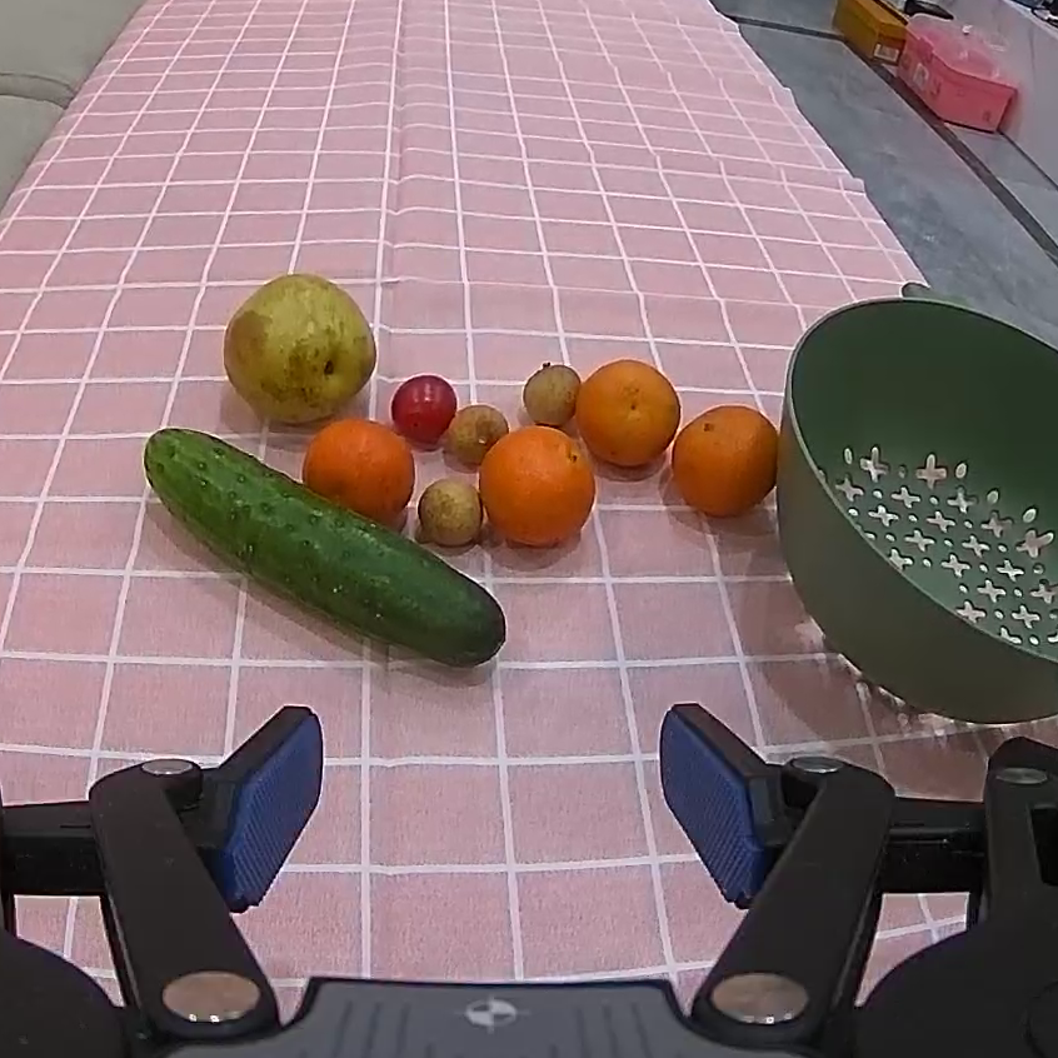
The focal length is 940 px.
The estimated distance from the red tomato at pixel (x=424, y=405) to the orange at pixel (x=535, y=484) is 74mm.
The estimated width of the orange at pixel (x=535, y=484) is 43mm.
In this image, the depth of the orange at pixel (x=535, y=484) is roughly 344mm.
